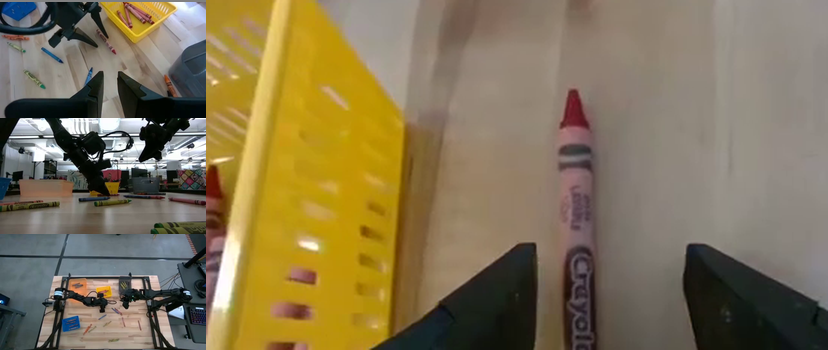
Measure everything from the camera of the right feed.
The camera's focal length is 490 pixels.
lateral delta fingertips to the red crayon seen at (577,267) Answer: 0.8 cm to the left
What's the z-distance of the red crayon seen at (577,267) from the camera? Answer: 11.3 cm
